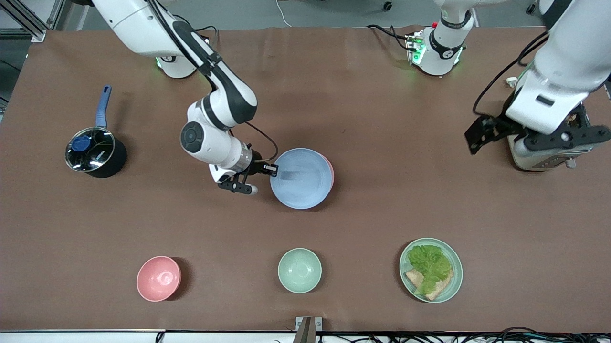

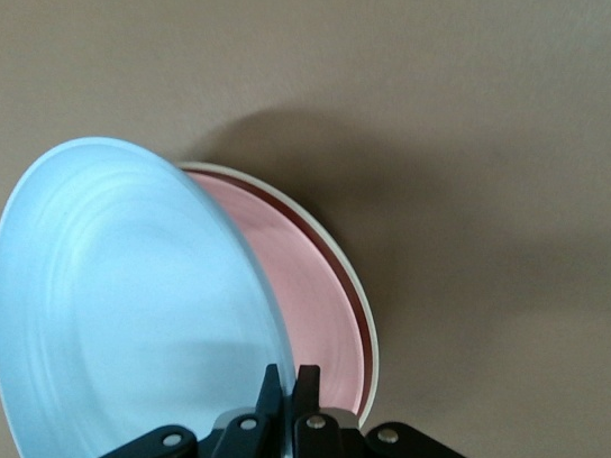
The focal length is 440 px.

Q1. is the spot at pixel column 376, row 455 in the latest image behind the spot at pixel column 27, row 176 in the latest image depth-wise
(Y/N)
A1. N.

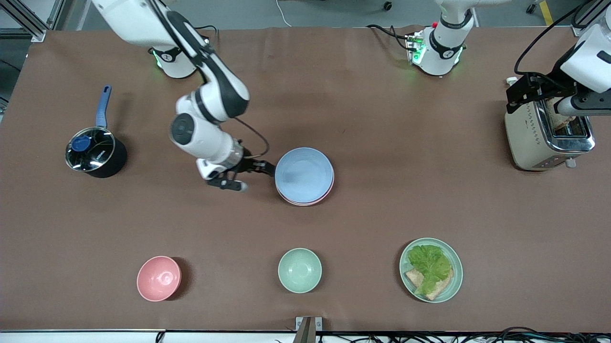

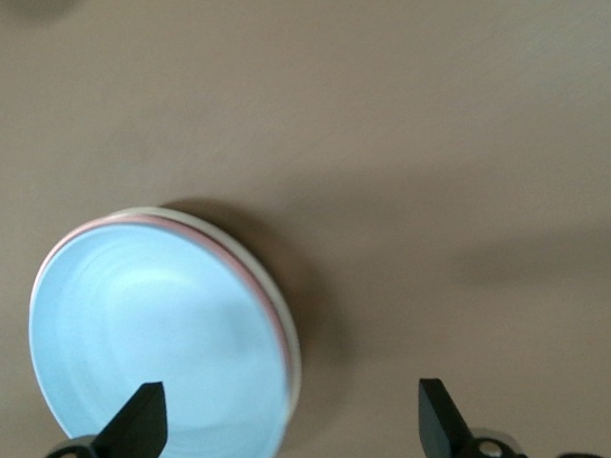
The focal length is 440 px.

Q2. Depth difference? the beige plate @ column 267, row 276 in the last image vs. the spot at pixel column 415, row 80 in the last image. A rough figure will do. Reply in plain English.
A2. The distance from the camera to the beige plate @ column 267, row 276 in the last image minus the distance to the spot at pixel column 415, row 80 in the last image comes out to 37 mm.

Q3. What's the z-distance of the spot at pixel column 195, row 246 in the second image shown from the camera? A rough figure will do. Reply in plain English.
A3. The camera's distance to the spot at pixel column 195, row 246 in the second image shown comes out to 188 mm.

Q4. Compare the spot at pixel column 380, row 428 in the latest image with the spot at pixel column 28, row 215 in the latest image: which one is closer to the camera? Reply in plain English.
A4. Of the spot at pixel column 380, row 428 in the latest image and the spot at pixel column 28, row 215 in the latest image, the shallower in depth is the spot at pixel column 380, row 428 in the latest image.

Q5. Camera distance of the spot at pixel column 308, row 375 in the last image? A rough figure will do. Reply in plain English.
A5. As far as I can tell, the spot at pixel column 308, row 375 in the last image is 302 mm from the camera.

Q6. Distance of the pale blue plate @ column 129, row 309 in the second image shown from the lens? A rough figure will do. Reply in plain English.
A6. In camera coordinates, the pale blue plate @ column 129, row 309 in the second image shown has a depth of 215 mm.

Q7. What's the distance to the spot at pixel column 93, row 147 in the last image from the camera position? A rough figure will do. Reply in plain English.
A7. The camera's distance to the spot at pixel column 93, row 147 in the last image comes out to 312 mm.

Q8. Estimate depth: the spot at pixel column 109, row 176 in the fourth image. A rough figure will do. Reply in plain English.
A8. The camera sees the spot at pixel column 109, row 176 in the fourth image at a depth of 313 mm.

